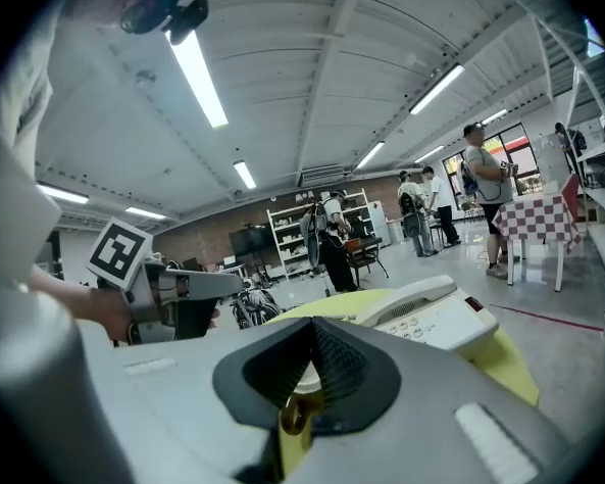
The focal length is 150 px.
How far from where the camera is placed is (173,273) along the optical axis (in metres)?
0.131

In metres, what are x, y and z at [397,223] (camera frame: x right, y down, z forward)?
(2.772, -0.558, 4.026)

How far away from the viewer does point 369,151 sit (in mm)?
2832

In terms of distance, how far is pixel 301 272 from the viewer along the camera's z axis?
3792 mm

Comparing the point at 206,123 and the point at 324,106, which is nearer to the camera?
the point at 206,123

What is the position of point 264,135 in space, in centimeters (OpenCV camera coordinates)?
(-63.7, -174.2, 220.9)

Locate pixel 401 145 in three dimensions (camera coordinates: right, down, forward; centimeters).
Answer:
(248.8, -247.7, 309.9)

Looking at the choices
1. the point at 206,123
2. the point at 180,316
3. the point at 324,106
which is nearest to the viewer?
the point at 180,316

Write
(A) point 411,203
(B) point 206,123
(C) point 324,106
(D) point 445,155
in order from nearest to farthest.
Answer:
(B) point 206,123 → (C) point 324,106 → (A) point 411,203 → (D) point 445,155

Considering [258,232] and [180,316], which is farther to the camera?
[258,232]

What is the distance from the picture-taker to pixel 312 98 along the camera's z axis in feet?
5.173

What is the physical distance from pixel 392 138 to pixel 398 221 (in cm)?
228.3

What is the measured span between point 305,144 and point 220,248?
332.3 cm

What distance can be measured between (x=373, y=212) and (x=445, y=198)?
6.619 ft

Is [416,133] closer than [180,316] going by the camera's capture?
No

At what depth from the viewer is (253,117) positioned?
176.5cm

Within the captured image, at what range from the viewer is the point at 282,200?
13.441 feet

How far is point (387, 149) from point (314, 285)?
3.748 m

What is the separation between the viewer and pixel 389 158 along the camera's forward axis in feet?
12.416

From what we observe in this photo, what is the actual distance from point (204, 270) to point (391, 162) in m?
6.134

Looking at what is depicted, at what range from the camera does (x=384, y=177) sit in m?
4.095

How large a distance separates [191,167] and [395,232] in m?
5.131

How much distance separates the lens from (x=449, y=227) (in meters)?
2.137
